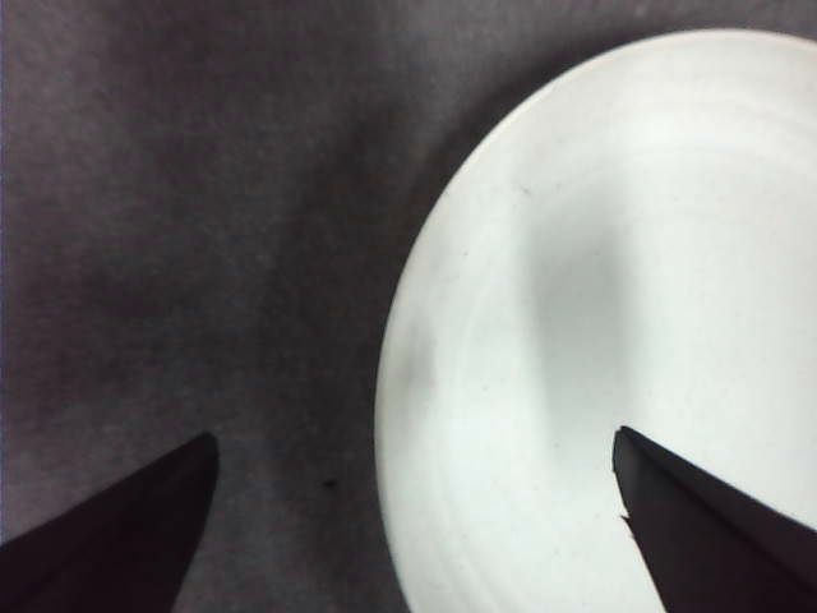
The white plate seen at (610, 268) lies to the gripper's right.
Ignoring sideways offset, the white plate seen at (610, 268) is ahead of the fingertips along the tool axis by 2.3in.
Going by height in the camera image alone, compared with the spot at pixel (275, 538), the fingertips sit higher.
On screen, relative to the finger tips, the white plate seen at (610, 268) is higher.
